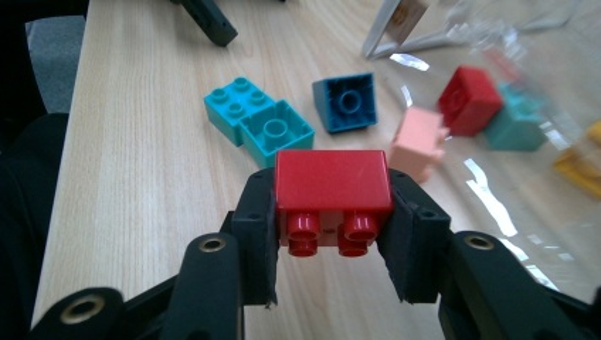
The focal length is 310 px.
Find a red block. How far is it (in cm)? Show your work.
Pixel: (332, 187)
Opposite edges: (277, 204), (391, 204)
Apparent size = 391 - 277 = 114 px
Actual size ≈ 3.1 cm
Distance from the camera = focal length * actual size / apparent size = 310 * 3.1 / 114 = 8.4 cm
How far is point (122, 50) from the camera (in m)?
0.240
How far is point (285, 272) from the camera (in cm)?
14.8
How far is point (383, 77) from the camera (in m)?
0.233
